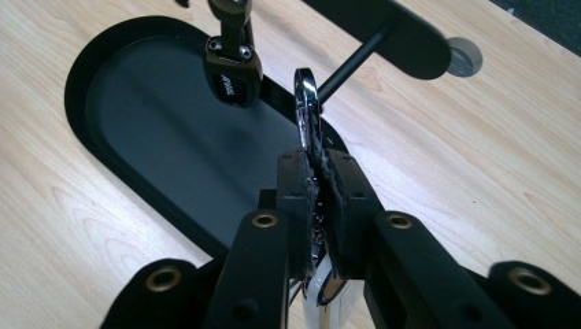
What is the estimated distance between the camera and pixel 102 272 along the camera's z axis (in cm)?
26.4

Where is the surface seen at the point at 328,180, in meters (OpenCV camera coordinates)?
(0.012, 0.005, 0.092)

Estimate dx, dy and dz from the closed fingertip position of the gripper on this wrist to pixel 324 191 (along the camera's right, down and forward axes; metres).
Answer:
(0.002, 0.002, -0.017)

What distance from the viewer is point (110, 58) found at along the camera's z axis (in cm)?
30.9

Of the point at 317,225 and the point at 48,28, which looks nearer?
the point at 317,225

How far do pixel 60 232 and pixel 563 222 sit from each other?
0.473m

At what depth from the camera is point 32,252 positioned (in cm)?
26.7

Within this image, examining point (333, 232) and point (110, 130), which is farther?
point (110, 130)

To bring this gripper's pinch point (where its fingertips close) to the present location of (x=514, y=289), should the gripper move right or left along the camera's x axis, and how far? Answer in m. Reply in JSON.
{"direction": "right", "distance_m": 0.033}

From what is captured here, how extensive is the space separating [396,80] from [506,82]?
11.9cm

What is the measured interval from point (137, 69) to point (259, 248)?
0.311 m

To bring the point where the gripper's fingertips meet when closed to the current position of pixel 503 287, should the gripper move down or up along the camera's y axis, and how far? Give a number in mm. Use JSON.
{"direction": "down", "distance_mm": 17}

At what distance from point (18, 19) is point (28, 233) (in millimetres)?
233

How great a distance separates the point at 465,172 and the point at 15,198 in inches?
17.01

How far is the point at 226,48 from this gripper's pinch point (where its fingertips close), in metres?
0.110

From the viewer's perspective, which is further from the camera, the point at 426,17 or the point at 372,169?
the point at 426,17

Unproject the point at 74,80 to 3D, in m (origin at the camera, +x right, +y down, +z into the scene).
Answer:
(-0.208, -0.081, 0.286)

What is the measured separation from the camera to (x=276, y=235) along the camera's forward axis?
0.069 m

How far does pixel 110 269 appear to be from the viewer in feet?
0.869

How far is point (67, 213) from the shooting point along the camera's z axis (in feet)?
0.905

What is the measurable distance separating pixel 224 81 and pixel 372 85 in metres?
0.171

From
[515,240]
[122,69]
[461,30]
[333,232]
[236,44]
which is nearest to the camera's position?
[333,232]

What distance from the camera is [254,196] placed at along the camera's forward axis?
0.918 ft

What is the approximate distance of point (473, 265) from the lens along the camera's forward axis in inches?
10.70

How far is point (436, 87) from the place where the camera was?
0.314 metres

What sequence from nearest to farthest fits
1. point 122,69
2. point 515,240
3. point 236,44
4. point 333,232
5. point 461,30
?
point 333,232, point 236,44, point 515,240, point 122,69, point 461,30

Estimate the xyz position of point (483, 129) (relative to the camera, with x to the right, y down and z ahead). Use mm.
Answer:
(198, -36, 304)
